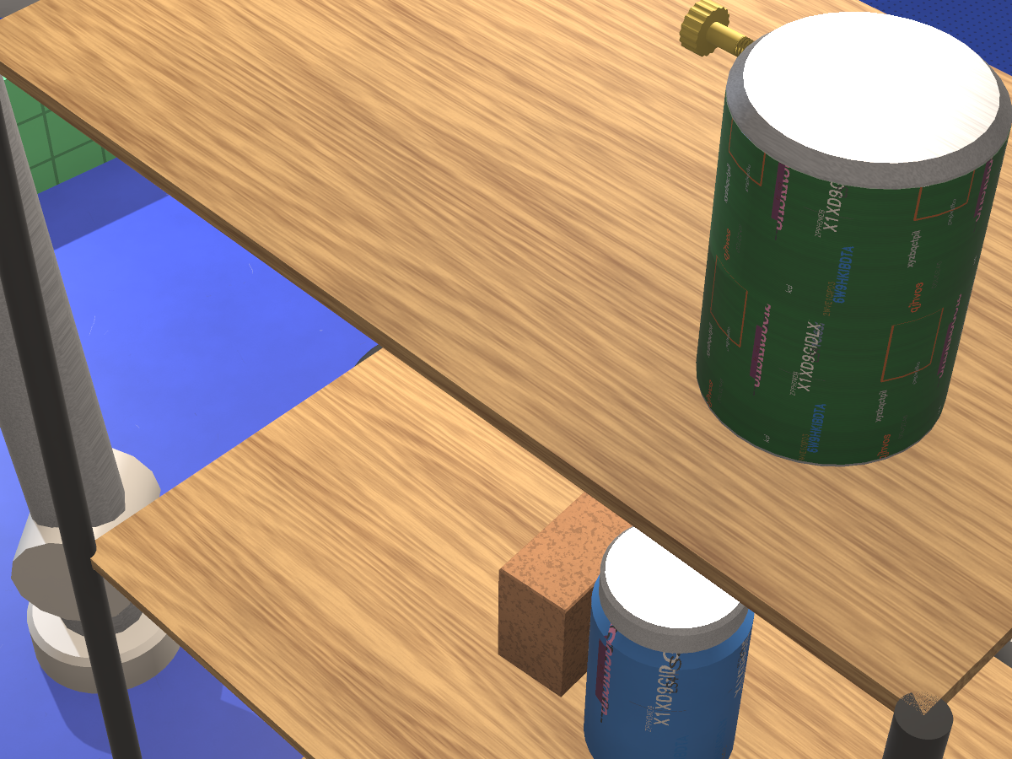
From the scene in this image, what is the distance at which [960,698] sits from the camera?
2.782 feet

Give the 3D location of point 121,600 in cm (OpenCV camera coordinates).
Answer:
(-22.8, 13.1, 114.5)

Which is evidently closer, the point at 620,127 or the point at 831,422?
the point at 831,422

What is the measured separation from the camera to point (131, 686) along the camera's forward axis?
1.202 meters

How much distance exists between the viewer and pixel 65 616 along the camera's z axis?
116.1 cm

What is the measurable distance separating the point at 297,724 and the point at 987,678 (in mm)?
305

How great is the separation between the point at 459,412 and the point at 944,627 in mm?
481

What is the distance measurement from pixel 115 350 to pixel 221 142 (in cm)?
79.1

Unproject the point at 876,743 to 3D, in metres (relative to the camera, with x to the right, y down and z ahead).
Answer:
(0.159, 0.157, 0.831)

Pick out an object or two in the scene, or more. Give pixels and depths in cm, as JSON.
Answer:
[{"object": "jar", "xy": [662, 658], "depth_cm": 74.6}]

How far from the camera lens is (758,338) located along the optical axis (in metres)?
0.527

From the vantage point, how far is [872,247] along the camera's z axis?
0.491m

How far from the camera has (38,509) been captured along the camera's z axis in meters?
1.116

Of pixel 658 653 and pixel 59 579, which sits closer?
pixel 658 653

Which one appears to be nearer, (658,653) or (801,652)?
(658,653)

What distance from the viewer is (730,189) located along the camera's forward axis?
510 millimetres

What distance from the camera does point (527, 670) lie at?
2.795 feet

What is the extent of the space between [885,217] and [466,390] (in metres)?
0.147
